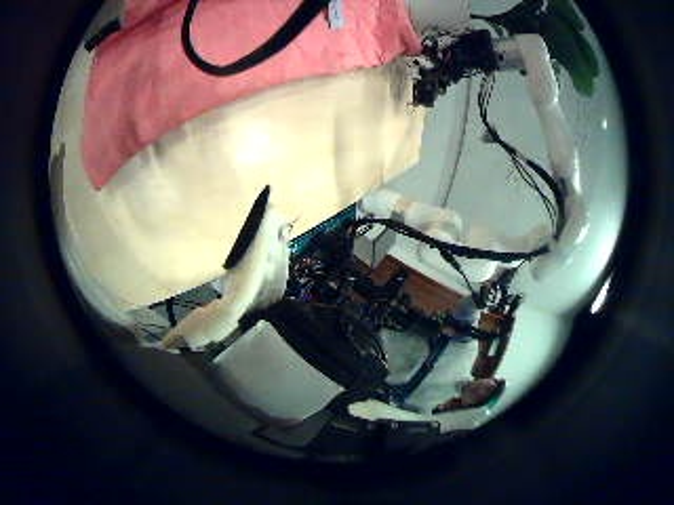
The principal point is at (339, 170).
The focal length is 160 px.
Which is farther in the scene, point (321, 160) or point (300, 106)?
point (321, 160)

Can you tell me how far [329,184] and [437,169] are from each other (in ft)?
3.562

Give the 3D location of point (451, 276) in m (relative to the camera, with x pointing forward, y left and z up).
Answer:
(1.191, -1.135, -1.076)

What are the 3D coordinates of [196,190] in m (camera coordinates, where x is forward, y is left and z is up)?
(0.165, 0.190, -0.027)

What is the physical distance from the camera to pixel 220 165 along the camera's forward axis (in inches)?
7.20

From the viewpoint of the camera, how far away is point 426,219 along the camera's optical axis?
1.279 feet

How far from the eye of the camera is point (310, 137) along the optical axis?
0.278 metres

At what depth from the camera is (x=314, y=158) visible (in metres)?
0.299

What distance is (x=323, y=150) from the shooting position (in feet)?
1.007

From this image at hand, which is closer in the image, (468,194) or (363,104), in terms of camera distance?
(363,104)

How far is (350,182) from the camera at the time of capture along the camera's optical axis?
0.399 metres

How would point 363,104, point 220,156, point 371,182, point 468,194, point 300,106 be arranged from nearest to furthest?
point 220,156 < point 300,106 < point 363,104 < point 371,182 < point 468,194

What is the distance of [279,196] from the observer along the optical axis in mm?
265

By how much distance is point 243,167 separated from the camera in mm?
208

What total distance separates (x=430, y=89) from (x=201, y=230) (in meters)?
0.551

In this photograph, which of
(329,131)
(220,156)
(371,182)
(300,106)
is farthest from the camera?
(371,182)

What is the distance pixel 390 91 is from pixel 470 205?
3.650ft

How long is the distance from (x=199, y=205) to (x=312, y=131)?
0.216m

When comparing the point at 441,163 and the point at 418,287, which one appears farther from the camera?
the point at 418,287

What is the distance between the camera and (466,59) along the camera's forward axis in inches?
9.14

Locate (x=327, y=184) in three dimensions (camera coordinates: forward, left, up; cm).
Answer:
(34.3, 2.6, -2.9)

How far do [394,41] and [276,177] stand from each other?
0.382 meters

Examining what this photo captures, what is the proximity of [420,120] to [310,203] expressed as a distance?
0.588m
